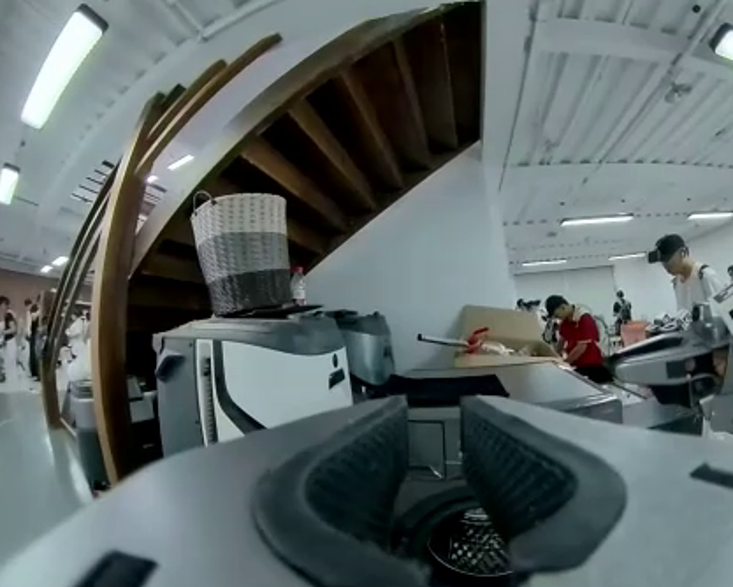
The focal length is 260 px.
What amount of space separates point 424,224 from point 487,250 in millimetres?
559

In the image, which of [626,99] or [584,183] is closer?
[626,99]

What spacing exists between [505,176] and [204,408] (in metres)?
3.277

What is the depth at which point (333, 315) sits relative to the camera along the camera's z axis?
62.65 inches

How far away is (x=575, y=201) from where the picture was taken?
2990mm

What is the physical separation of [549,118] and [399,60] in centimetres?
159.8

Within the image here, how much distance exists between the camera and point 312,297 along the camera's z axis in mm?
2299

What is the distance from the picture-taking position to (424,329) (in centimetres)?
203.3

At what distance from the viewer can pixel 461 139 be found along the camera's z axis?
1.899 metres

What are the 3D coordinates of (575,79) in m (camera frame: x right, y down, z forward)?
(1.439, -1.590, 1.184)

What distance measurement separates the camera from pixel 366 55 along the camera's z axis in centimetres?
97.6

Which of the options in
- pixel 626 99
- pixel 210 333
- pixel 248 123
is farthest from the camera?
pixel 626 99

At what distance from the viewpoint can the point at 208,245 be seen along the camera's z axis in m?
0.972

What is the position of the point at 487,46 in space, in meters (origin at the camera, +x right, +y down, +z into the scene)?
(0.541, -1.270, 0.928)

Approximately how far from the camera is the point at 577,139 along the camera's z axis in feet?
5.998

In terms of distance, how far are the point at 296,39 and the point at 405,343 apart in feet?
6.666

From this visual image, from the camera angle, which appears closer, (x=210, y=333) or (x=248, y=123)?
(x=210, y=333)

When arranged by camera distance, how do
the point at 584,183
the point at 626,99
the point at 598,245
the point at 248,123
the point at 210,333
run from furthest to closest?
the point at 598,245 → the point at 584,183 → the point at 626,99 → the point at 248,123 → the point at 210,333

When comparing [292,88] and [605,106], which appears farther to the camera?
[605,106]

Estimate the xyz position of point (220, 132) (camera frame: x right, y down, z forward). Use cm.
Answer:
(-69.6, -69.8, 106.4)

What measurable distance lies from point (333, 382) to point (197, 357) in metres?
0.465

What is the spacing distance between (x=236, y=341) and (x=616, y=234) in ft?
18.980

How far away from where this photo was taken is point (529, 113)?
5.363 feet
